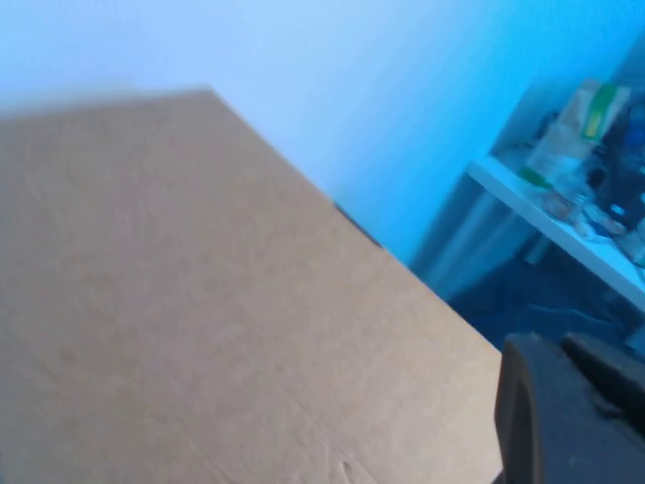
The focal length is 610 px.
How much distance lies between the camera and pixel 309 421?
0.34 m

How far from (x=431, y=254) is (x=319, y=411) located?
1.00 metres

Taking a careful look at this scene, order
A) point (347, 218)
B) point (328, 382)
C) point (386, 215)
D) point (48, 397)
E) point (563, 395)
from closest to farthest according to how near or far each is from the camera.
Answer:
1. point (563, 395)
2. point (48, 397)
3. point (328, 382)
4. point (347, 218)
5. point (386, 215)

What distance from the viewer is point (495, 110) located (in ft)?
3.42

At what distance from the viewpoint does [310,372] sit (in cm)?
35.8

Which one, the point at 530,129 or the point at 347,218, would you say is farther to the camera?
the point at 530,129

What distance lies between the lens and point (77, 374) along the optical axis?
0.995 feet

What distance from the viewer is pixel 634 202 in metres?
1.04

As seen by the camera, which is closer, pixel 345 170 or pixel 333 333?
pixel 333 333

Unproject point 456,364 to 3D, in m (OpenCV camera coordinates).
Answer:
(0.094, 0.077, 0.413)

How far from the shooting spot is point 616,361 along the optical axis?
100 millimetres

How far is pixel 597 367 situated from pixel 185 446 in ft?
0.79

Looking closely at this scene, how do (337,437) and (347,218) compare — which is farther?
(347,218)

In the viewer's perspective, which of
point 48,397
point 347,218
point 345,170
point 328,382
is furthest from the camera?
point 345,170

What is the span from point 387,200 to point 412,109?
0.18 m

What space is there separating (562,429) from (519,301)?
1.75 metres

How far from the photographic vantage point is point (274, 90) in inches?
25.30

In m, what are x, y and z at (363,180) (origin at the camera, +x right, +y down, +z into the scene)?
(0.070, -0.103, 0.904)

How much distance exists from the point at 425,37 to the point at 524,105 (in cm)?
42.6

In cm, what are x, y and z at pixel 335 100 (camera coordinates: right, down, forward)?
(2.3, -17.8, 72.5)

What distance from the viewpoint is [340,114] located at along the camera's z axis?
751 mm

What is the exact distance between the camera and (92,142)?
1.449 feet

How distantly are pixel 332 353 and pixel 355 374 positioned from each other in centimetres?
1.9
